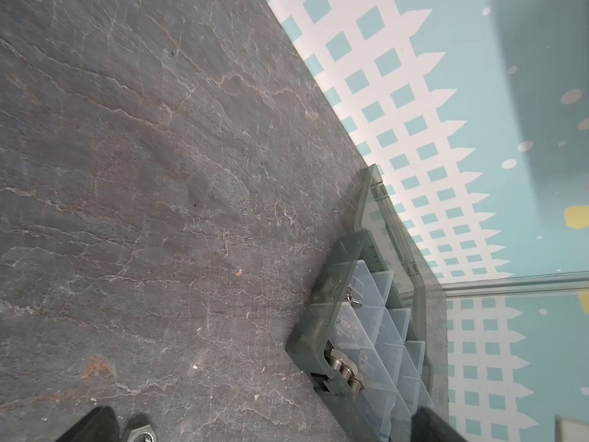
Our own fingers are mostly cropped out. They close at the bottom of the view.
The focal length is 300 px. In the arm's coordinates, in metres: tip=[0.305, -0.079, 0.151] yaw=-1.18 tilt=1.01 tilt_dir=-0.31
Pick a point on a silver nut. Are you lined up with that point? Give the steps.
Silver nut: pixel (141, 439)
Where the gripper would land if it went straight down: (96, 381)
Gap right in the picture ≈ 0.032 m
Gap up in the picture ≈ -0.039 m
Picture right, in the arm's axes = (cos(yaw), sin(yaw)) = (cos(-1.18), sin(-1.18)) = (0.381, -0.925)
Picture up, in the arm's axes = (-sin(yaw), cos(yaw)) = (0.925, 0.381)
Move = gap right × picture right + gap up × picture up = 0.032 × (0.381, -0.925) + (-0.039) × (0.925, 0.381) = (-0.024, -0.044) m
Goal = tip + move = (0.305, -0.079) + (-0.024, -0.044) = (0.281, -0.123) m
Length of the move = √((-0.024)² + (-0.044)²) = 0.050 m
Lined up (within 0.02 m)? 0.050 ≥ 0.02, so no
